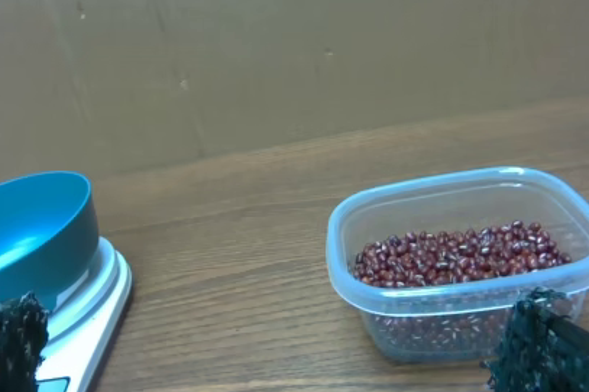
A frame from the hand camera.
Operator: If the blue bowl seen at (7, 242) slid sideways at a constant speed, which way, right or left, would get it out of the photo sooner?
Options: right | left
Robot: left
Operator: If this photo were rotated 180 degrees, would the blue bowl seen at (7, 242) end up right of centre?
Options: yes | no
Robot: yes
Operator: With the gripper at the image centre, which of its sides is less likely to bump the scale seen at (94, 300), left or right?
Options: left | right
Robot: right
